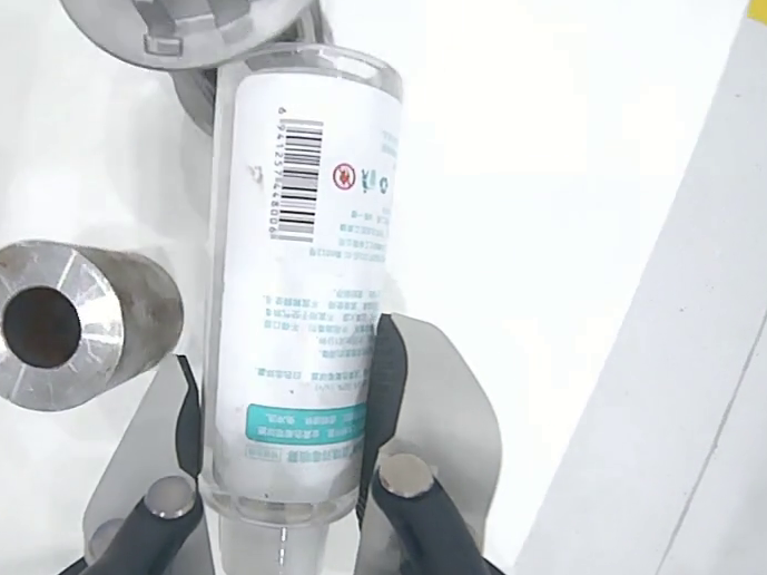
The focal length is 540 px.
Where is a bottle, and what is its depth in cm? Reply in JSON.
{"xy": [303, 273], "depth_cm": 9.6}
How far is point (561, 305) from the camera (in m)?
0.16
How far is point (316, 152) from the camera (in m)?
0.09
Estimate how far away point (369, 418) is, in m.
0.11
